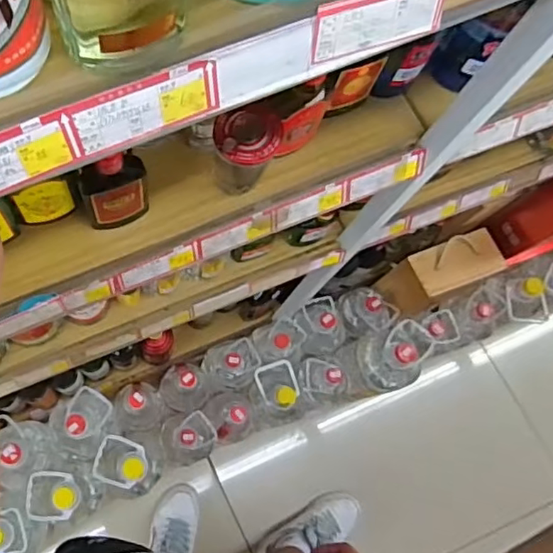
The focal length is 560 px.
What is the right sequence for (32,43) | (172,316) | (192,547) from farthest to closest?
(192,547) > (172,316) > (32,43)

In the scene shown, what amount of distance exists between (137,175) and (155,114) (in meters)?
0.200

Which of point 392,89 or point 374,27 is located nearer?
point 374,27

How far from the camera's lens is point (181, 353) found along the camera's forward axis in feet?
4.730

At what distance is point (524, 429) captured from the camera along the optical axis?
162.9cm

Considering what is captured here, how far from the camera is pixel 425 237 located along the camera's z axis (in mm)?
1460

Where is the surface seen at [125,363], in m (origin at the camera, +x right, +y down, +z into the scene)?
(-0.376, 0.215, 1.334)

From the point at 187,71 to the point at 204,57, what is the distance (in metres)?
0.012

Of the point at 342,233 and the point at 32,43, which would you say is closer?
the point at 32,43

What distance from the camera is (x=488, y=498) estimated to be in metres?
1.664

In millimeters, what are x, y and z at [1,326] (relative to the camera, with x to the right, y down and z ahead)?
(-289, 53, 542)

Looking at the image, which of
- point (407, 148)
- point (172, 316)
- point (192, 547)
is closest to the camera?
point (407, 148)

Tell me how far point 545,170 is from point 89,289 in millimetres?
856

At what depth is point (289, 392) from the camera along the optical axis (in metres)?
1.304

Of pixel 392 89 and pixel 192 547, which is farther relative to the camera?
pixel 192 547

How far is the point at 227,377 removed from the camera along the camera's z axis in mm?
1395

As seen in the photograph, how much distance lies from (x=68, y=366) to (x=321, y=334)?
2.399 ft

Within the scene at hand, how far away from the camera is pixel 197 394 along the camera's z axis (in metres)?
1.367

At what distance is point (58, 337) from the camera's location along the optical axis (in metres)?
0.826

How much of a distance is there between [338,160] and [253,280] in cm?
31.4

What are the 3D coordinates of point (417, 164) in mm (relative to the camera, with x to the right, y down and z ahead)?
(148, -126, 710)

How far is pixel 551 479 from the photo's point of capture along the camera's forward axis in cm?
159.3

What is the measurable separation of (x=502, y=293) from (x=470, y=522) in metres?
0.642
